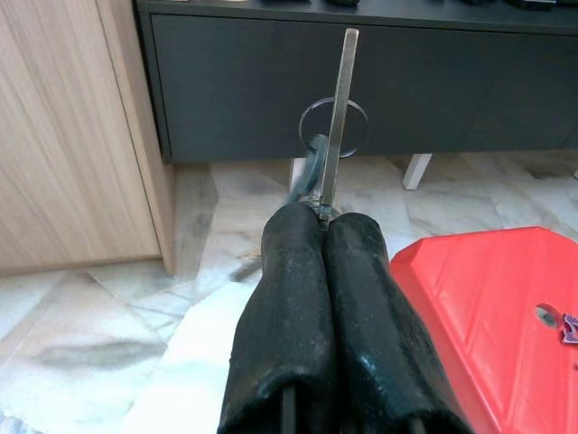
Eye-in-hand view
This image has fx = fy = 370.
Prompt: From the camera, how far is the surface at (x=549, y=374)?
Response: Roughly 35.6 centimeters.

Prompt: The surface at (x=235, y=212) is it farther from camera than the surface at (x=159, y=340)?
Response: Yes.

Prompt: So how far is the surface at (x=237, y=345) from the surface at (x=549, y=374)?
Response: Roughly 41.4 centimeters.

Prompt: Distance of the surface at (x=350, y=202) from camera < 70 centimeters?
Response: No.

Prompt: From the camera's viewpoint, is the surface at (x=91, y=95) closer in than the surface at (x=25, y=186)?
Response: Yes.

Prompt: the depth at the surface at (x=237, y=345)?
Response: Roughly 6.3 centimeters.

